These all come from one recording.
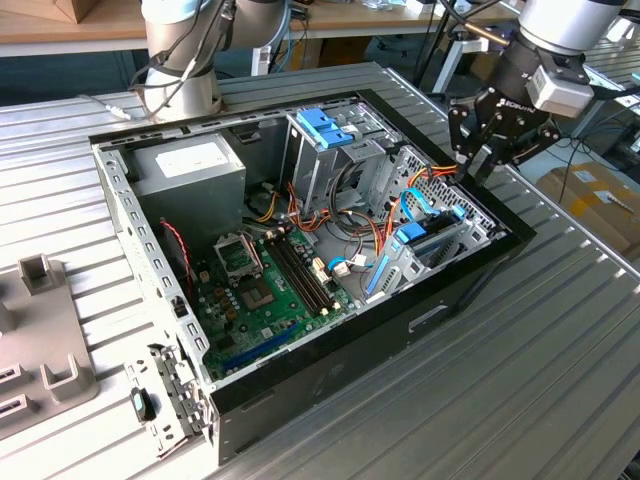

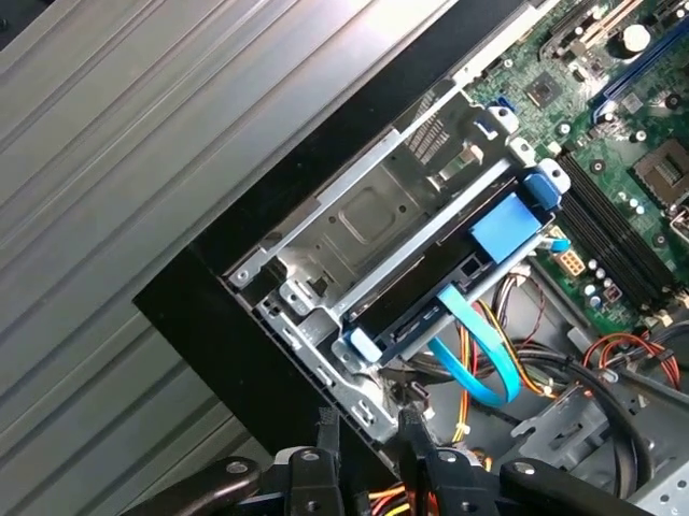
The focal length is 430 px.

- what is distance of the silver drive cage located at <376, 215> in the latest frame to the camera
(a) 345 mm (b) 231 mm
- a
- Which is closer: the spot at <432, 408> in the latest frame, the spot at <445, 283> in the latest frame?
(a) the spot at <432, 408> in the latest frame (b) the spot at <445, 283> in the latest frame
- b
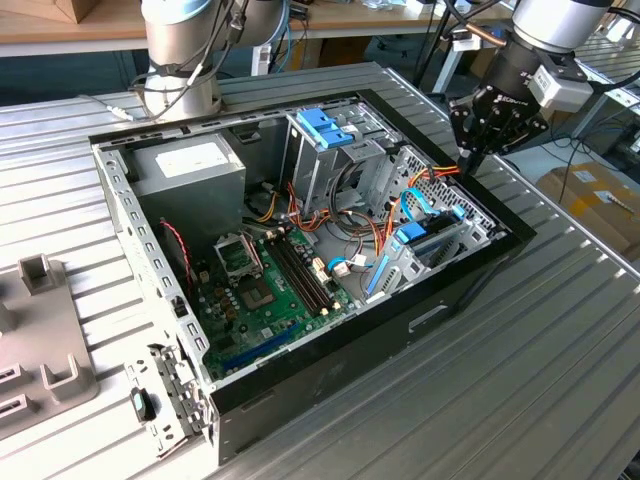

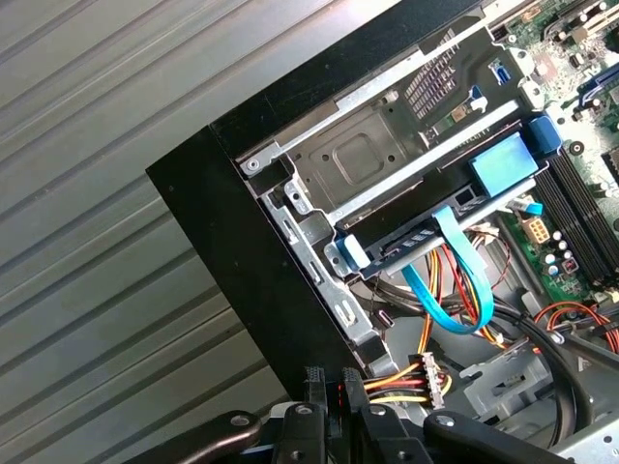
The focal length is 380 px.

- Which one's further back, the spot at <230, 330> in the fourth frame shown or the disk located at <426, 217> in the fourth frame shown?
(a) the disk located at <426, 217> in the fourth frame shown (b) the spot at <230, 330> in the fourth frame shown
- b
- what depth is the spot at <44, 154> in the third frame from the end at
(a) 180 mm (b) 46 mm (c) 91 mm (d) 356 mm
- d
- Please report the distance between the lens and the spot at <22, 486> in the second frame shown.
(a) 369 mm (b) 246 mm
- a
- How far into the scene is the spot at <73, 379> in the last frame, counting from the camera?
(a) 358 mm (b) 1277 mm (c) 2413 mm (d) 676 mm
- a
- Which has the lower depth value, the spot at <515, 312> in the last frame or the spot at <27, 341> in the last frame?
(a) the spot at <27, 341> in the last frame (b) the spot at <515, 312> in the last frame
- b
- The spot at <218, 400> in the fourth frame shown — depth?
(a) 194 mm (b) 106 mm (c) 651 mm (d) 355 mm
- d
